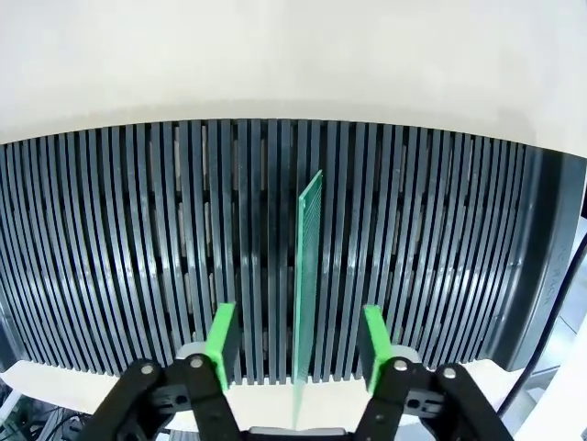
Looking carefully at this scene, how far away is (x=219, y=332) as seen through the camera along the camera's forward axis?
118 mm

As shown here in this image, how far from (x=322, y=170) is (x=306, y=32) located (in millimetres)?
85

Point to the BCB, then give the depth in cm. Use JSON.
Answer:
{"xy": [311, 249], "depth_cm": 18.8}

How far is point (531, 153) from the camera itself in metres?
0.19

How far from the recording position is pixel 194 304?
197 mm

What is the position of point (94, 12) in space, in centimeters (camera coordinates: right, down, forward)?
(-13.0, -14.1, 15.2)

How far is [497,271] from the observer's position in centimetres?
21.1

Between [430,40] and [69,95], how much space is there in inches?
9.45

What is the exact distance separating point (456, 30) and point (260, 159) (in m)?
0.16

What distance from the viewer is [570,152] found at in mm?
209

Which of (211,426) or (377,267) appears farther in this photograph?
(377,267)

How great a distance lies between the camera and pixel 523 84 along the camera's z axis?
0.622 ft

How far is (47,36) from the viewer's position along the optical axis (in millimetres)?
151

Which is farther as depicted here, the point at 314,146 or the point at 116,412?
the point at 314,146

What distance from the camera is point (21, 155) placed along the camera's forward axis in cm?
15.7

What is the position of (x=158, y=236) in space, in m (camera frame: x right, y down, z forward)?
(-0.081, 0.005, 0.186)

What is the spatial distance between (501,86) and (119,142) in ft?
0.84

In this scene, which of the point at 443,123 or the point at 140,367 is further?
the point at 443,123
